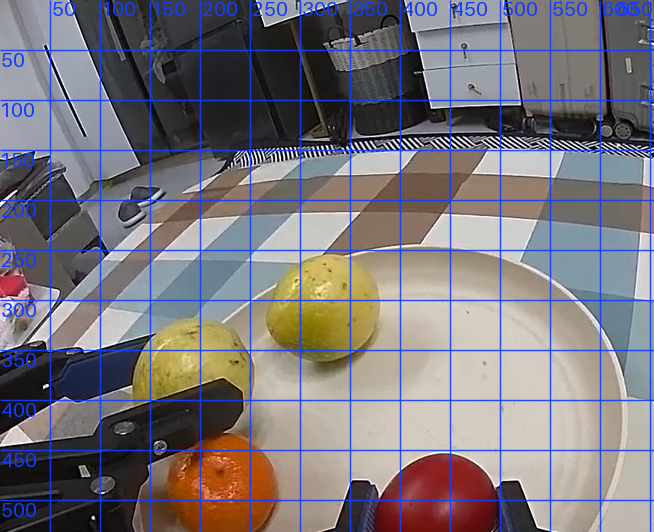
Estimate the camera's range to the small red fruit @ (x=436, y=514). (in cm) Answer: 9.4 cm
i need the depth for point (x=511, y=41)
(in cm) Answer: 135.4 cm
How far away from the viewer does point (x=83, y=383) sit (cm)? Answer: 17.9 cm
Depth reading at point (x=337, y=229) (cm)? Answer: 34.2 cm
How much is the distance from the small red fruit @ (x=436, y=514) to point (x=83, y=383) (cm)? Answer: 15.6 cm
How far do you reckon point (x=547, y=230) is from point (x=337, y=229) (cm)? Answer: 14.6 cm
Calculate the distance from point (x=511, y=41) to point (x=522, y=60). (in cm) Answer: 7.5 cm
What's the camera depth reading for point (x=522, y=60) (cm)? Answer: 136.7 cm
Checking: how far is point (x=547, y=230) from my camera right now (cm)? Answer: 26.3 cm
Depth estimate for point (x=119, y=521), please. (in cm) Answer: 10.3 cm
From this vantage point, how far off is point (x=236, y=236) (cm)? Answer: 39.5 cm
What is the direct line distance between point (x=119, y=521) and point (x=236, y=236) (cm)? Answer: 30.6 cm
